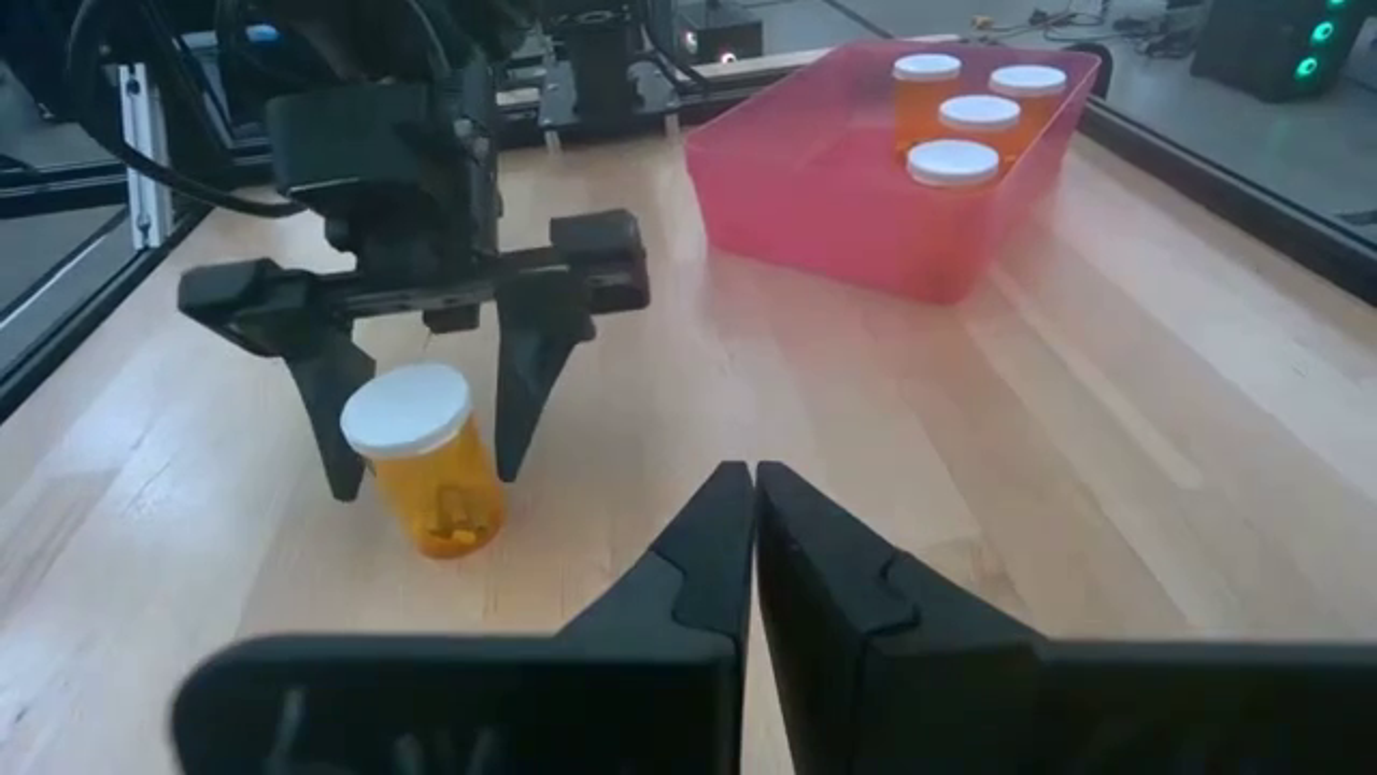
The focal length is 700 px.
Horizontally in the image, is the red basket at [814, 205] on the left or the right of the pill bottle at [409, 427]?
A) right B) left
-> A)
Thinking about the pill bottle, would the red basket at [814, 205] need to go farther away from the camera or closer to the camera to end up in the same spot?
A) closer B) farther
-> A)
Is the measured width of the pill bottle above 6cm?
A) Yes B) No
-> B)
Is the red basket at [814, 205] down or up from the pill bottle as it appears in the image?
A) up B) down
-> A)
